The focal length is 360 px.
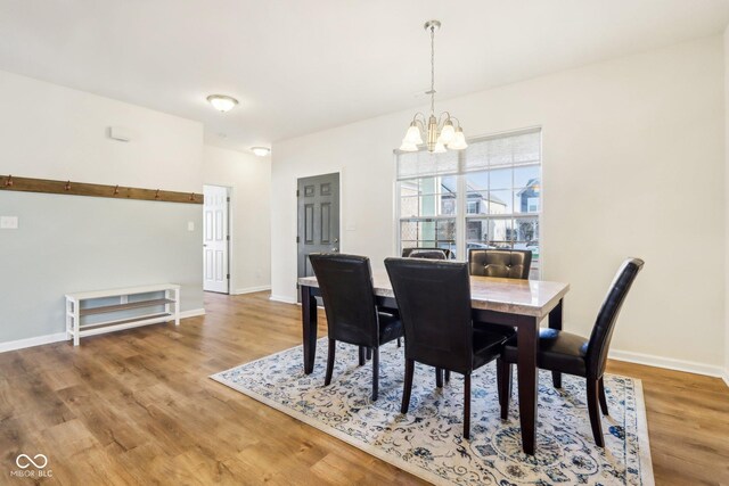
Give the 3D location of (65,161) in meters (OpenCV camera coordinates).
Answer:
(-3.04, -0.83, 3.62)

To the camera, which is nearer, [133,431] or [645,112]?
[133,431]

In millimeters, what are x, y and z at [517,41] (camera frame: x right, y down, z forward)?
(1190, -1566, 2760)

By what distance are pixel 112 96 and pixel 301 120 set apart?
2.06 metres

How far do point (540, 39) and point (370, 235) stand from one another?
2.69m

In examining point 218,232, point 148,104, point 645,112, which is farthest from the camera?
point 218,232

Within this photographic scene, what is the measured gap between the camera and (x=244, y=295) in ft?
20.6

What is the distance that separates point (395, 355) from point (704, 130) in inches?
118

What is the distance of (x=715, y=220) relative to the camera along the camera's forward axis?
8.77 ft

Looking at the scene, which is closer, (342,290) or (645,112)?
(342,290)

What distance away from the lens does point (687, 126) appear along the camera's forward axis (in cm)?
277

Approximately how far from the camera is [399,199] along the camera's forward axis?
4.41 metres

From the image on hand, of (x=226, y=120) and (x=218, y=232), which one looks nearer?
(x=226, y=120)

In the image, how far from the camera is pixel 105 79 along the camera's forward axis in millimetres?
3428

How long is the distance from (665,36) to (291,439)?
3826 mm

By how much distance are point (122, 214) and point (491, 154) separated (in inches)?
162

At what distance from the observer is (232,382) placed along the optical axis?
2.54m

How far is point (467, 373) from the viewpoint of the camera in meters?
1.81

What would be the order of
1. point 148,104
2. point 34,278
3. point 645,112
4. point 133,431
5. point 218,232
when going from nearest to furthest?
point 133,431, point 645,112, point 34,278, point 148,104, point 218,232

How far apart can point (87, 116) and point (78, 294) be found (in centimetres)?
186

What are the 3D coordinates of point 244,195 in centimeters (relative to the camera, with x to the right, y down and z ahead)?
(-220, -87, 649)

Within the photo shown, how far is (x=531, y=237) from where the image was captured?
3.53 metres

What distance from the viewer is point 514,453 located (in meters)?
1.71
